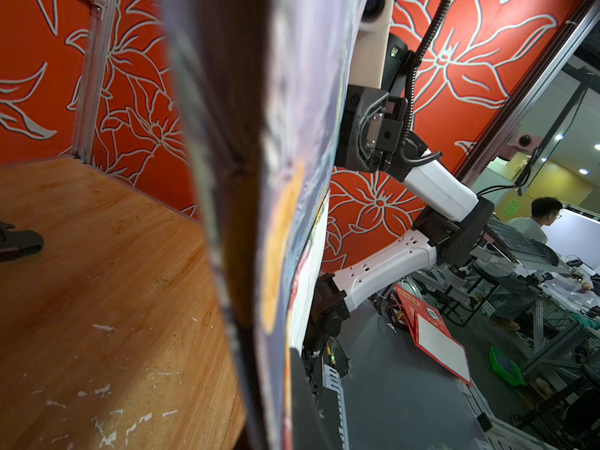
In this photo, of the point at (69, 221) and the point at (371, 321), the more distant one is the point at (371, 321).
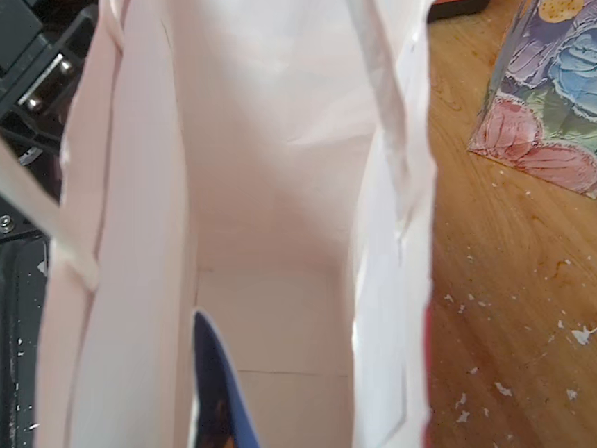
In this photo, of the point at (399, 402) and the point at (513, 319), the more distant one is the point at (513, 319).
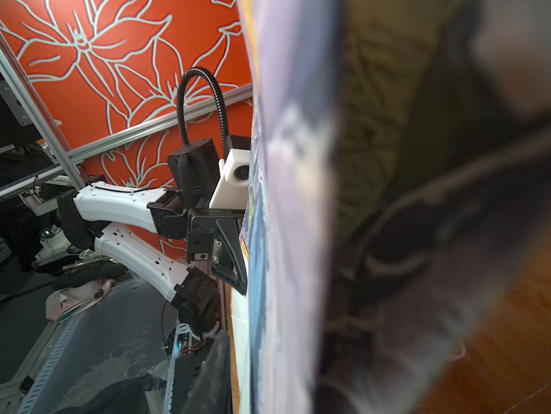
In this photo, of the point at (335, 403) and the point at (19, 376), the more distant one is the point at (19, 376).
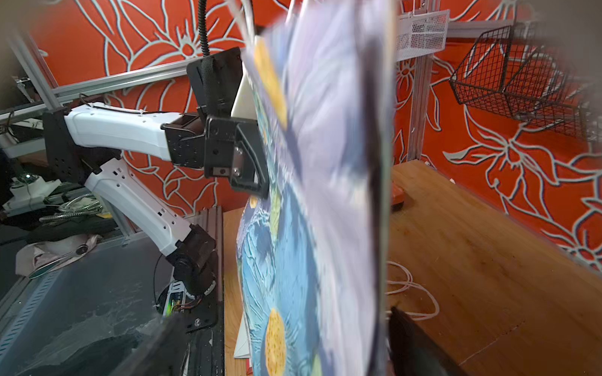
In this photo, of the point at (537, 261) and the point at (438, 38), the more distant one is the point at (438, 38).
